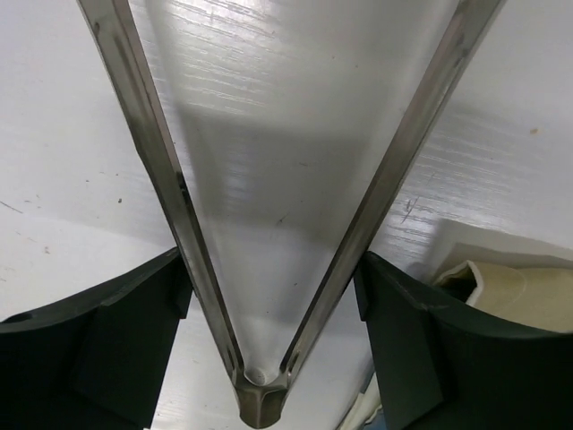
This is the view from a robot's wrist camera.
Ranking the spot at pixel column 281, row 150 and the spot at pixel column 237, row 251 by distance from the camera, which comes out farther?
Answer: The spot at pixel column 237, row 251 is more distant.
Ranking the spot at pixel column 243, row 337 and the spot at pixel column 325, row 71 by distance from the camera, which comes out farther?
Answer: The spot at pixel column 243, row 337 is more distant.
Ranking the spot at pixel column 358, row 33 and the spot at pixel column 170, row 326 by distance from the camera, which comes out farther?
Answer: The spot at pixel column 170, row 326 is more distant.
Let me know the depth of the spot at pixel column 355, row 128. Measure in cm. No need to be exact.
Answer: 12 cm from the camera.
Please determine how far apart the spot at pixel column 170, row 326 and the spot at pixel column 355, row 128 are. Measure in cm. No need to be exact.
Answer: I get 10 cm.
What's the 3D distance the spot at pixel column 281, row 150 to the spot at pixel column 237, row 251? Measure in cm. No need to be exact.
Answer: It comes to 5 cm.
Not the pixel distance, the real one: how far is the spot at pixel column 358, row 33 from the spot at pixel column 243, row 337? Measure in cm. No need to be exact.
Answer: Looks like 14 cm.
